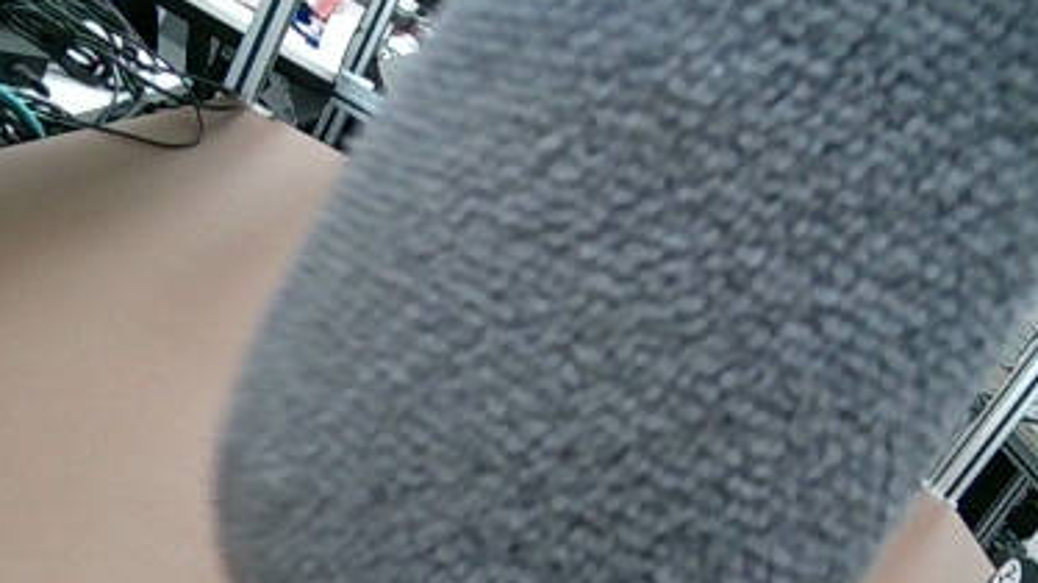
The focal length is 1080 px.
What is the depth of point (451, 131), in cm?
8.9
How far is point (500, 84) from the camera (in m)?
0.088
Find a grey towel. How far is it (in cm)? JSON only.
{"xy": [714, 406], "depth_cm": 8.3}
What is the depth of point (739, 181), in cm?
8.1
